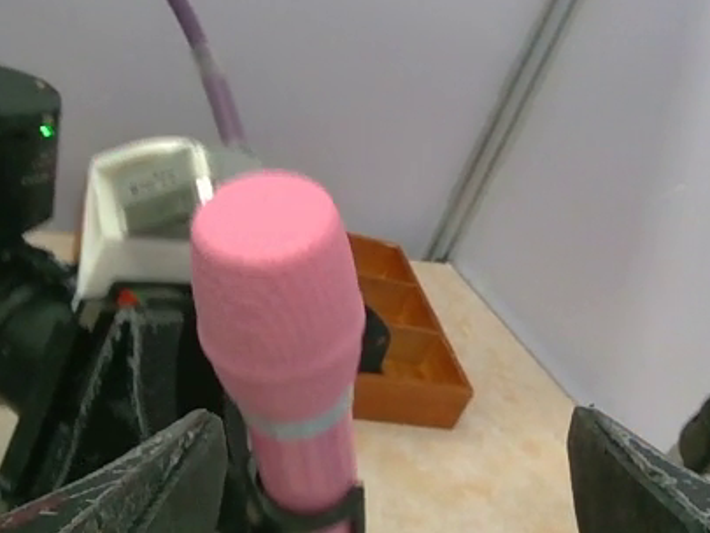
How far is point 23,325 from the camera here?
0.968ft

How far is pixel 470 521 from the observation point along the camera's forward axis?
0.609m

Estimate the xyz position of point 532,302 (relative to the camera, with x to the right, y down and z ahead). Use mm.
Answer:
(224, 45, 940)

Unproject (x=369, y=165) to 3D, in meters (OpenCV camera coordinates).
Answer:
(0.020, -0.121, 0.935)

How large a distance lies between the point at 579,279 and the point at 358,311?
2.378 feet

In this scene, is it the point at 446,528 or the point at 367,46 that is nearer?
the point at 446,528

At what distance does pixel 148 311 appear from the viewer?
26.4cm

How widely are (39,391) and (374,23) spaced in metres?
0.647

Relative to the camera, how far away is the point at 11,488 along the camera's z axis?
27.4 centimetres

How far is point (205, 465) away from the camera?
0.135 m

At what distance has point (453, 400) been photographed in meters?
0.685

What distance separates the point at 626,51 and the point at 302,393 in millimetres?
767

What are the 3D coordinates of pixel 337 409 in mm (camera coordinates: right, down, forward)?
(-5, 42, 220)

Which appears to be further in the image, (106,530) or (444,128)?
(444,128)

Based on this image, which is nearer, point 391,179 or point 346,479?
point 346,479

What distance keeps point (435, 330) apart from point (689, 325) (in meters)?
0.267

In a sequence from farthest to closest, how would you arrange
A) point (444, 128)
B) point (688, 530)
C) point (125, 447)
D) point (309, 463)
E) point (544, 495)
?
point (444, 128) > point (544, 495) > point (125, 447) > point (309, 463) > point (688, 530)

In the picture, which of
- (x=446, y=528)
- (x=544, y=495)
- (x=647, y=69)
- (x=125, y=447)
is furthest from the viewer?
(x=647, y=69)

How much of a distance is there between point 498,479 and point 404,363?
152 millimetres

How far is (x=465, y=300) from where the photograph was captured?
950mm

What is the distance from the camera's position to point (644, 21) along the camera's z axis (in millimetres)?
829

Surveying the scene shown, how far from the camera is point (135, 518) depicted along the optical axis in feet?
0.330

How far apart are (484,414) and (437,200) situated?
1.187 feet
